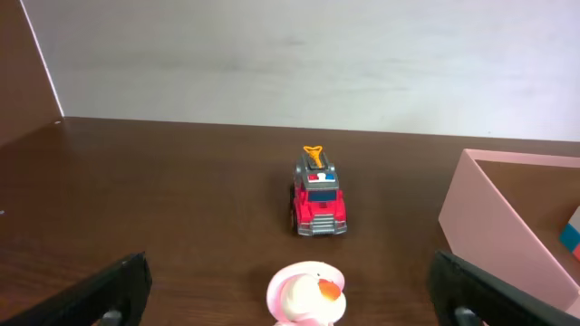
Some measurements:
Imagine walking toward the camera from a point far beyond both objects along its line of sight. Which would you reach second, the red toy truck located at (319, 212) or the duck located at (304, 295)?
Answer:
the duck
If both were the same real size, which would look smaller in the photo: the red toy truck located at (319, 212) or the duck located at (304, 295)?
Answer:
the red toy truck
